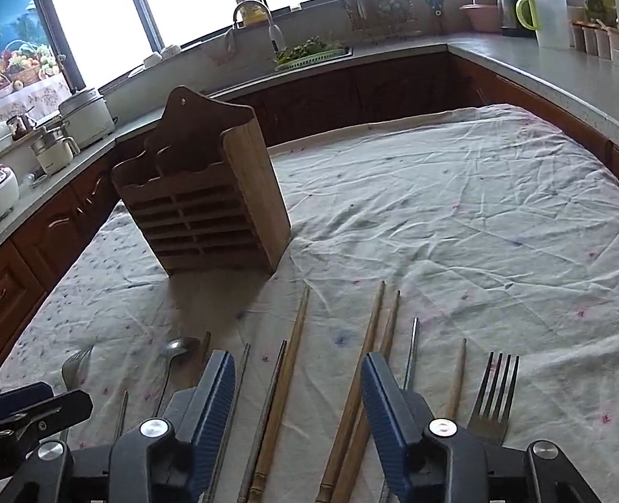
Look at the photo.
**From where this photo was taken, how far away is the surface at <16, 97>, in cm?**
141.0 centimeters.

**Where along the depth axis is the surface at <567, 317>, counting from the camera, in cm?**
20.2 centimeters.

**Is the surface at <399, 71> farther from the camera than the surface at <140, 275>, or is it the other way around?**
The surface at <399, 71>.

